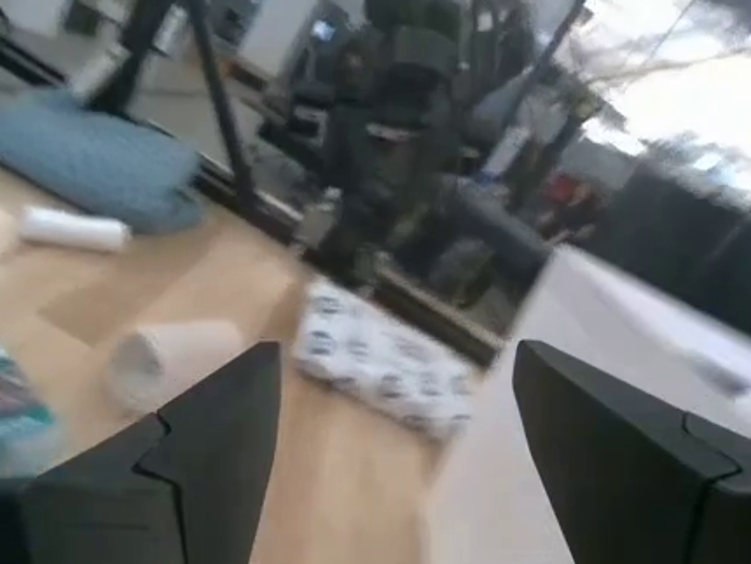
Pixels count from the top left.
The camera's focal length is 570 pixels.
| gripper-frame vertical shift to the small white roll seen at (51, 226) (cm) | down by 7 |
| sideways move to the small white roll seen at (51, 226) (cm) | left by 24 |
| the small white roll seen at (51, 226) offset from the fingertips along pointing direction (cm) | 32 |
